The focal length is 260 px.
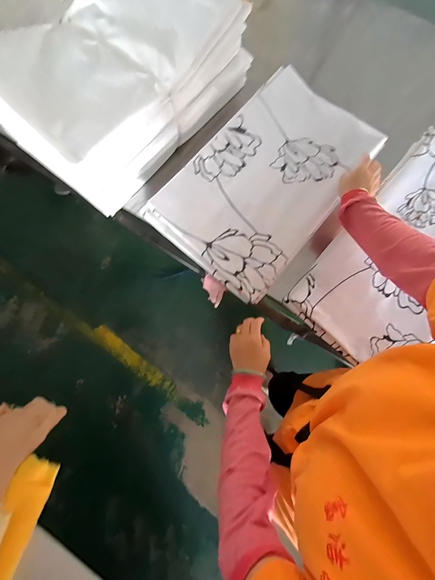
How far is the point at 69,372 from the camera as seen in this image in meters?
1.32

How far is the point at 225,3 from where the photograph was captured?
55.6 cm

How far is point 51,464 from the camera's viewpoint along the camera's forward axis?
24.45 inches

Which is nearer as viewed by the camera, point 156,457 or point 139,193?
point 139,193

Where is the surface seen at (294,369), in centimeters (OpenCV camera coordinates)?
(38.9, 40.0, 131.1)

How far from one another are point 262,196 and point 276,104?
249mm

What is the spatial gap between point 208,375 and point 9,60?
1312mm

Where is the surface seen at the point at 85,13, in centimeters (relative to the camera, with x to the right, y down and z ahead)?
(-29.8, -62.5, 58.9)

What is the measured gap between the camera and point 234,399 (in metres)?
0.46

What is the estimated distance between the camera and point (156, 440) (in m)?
1.39

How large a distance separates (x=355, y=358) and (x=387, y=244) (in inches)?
10.25

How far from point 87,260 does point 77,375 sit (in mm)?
615

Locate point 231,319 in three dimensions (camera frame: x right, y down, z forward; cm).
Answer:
(8.1, 16.8, 150.6)

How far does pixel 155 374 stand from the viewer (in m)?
1.34

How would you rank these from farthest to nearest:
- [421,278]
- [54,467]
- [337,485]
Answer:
1. [54,467]
2. [421,278]
3. [337,485]

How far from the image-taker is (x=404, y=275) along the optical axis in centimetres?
42.6

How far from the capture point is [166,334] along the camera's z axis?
58.64 inches

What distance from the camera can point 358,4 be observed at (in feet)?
2.85

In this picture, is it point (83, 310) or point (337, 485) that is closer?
point (337, 485)

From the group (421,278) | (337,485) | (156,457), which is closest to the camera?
(337,485)

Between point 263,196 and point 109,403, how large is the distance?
4.239 ft

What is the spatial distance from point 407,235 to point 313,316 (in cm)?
23.6

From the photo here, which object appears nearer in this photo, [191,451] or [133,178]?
[133,178]
